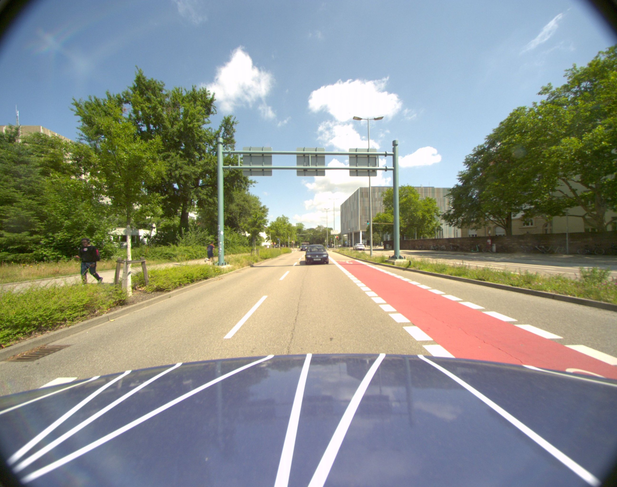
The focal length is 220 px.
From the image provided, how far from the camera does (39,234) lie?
12.7 meters

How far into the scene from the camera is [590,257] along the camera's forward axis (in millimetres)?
18250

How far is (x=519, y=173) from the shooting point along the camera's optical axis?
72.2 ft

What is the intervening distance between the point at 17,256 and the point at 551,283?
23.9 meters

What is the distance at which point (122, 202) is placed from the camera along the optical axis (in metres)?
6.20

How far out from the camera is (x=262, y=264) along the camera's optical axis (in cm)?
1823

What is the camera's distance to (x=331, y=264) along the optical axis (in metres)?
16.3

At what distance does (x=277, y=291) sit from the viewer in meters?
7.73

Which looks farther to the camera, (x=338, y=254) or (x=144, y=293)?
(x=338, y=254)

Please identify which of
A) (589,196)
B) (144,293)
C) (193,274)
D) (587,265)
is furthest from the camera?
(589,196)

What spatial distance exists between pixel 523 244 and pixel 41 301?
3796cm

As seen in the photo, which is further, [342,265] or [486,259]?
[486,259]

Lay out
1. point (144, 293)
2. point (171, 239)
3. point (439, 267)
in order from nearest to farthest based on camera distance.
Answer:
point (144, 293), point (439, 267), point (171, 239)

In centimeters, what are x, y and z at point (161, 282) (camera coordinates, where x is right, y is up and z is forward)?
(-499, -122, 730)

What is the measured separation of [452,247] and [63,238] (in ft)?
146

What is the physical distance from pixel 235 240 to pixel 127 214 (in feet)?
82.1

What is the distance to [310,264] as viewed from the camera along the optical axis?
17001 millimetres

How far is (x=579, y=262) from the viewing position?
16328mm

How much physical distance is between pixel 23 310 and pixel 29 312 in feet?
0.36

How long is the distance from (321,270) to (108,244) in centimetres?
1393

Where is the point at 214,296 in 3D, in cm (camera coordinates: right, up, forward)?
(-320, -170, 724)

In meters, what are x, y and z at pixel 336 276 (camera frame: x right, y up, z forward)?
(1.33, -1.50, 10.66)

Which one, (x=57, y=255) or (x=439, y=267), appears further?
(x=57, y=255)
